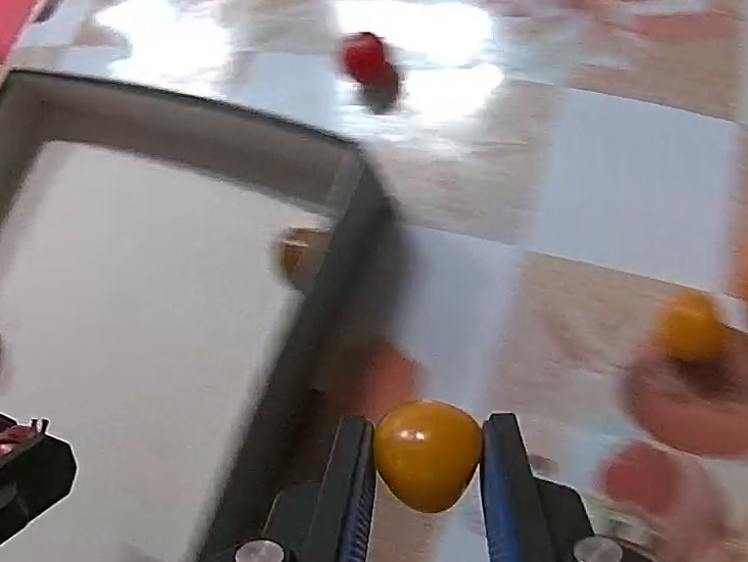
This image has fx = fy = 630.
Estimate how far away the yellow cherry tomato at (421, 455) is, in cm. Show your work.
Physical size ≈ 2.0 cm
Edge pixels: (400, 499), (447, 404)
Size in the image = √((447 - 400)² + (499 - 404)²) = 106 px
Depth = focal length · physical size / size in the image = 630 · 2.0 / 106 = 11.9 cm
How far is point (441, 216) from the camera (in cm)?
21.2
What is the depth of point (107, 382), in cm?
21.8
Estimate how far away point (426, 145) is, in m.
0.221
